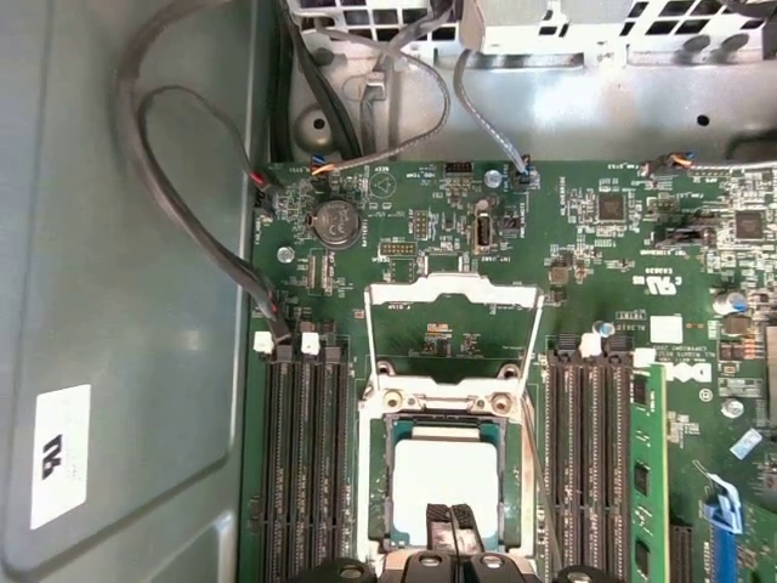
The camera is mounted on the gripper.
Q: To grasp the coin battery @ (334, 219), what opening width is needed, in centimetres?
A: Something like 2.4 centimetres.
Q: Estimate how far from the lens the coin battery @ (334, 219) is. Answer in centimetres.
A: Its depth is about 21.6 centimetres.
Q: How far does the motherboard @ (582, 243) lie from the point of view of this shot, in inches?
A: That's 8.4 inches.
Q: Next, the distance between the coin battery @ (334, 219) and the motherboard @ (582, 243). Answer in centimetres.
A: It's about 11.0 centimetres.
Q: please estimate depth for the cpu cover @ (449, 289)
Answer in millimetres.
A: It's roughly 164 millimetres from the lens.
